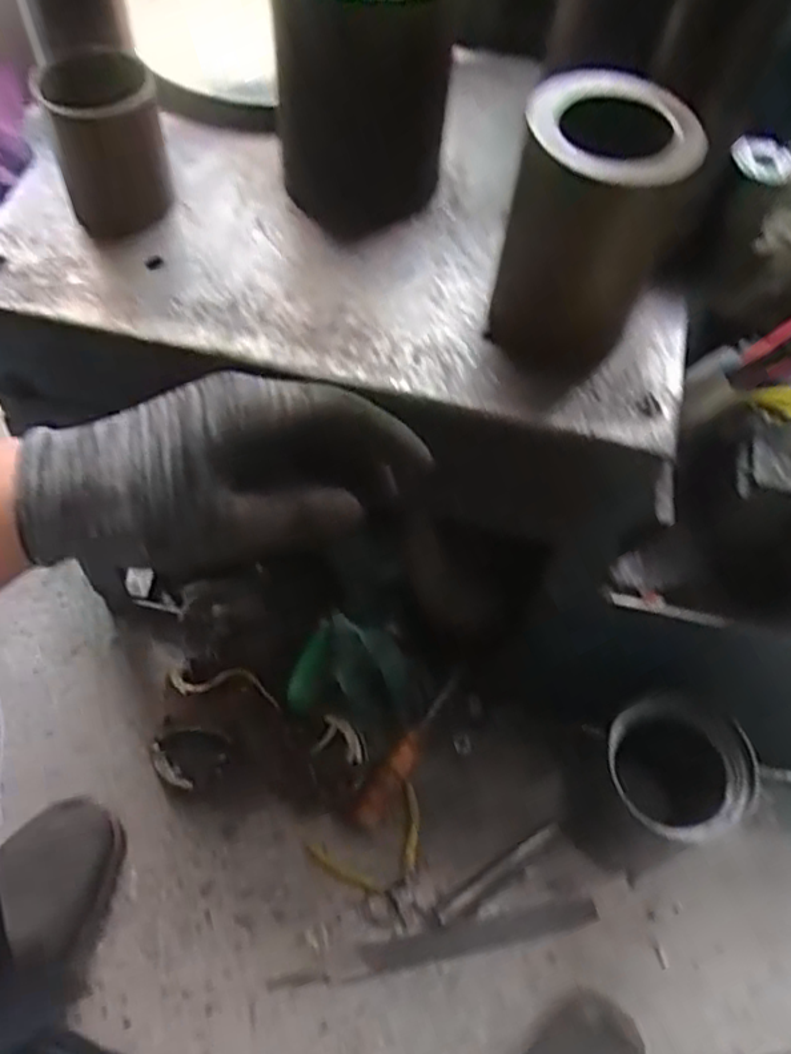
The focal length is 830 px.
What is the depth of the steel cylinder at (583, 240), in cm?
46.6
